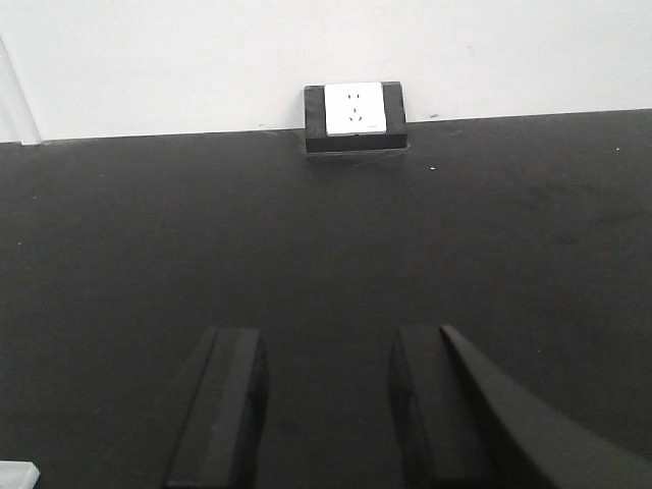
(1) Estimate the camera's range to the spot at (616, 185). Measure in cm. Reply in plain English.
Solution: Roughly 62.7 cm from the viewpoint.
(2) Estimate the camera's range to the spot at (215, 420). Measure in cm. Reply in plain English.
Solution: Roughly 8.3 cm from the viewpoint.
(3) Estimate the camera's range to the spot at (165, 336). Measure in cm. Reply in plain English.
Solution: Roughly 45.8 cm from the viewpoint.
(4) Estimate the camera's range to the spot at (390, 263). Measure in cm. Reply in plain English.
Solution: Roughly 52.7 cm from the viewpoint.
(5) Estimate the camera's range to the spot at (536, 268). Measure in cm. Reply in plain English.
Solution: Roughly 51.0 cm from the viewpoint.
